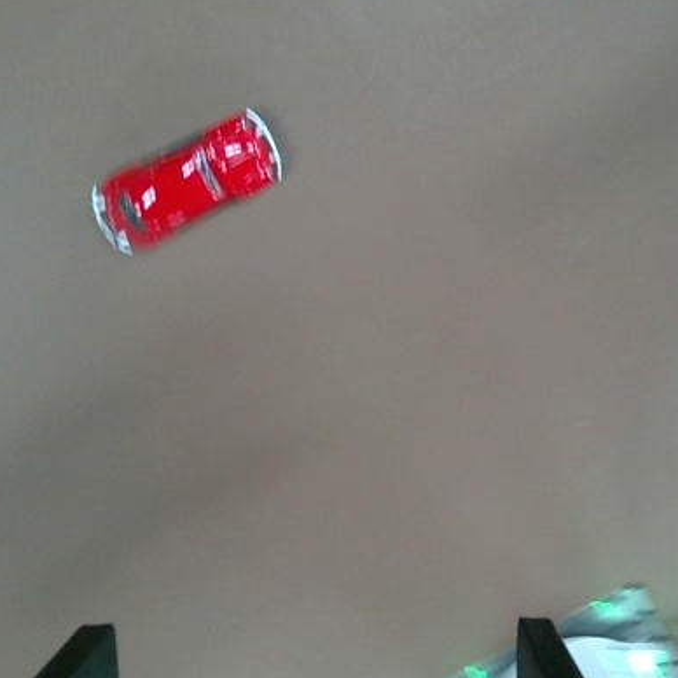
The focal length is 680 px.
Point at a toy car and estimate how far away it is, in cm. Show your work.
Pixel: (151, 200)
Opposite edges: (99, 226), (273, 140)
Span in pixels = sqrt((273 - 99)^2 + (226 - 140)^2) = 194 px
Real span ≈ 12.1 cm
Distance from the camera = focal length * real span / span in pixels = 680 * 12.1 / 194 = 42.4 cm
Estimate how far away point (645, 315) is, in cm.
50.6
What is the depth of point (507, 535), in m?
0.563
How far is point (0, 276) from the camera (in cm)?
42.3
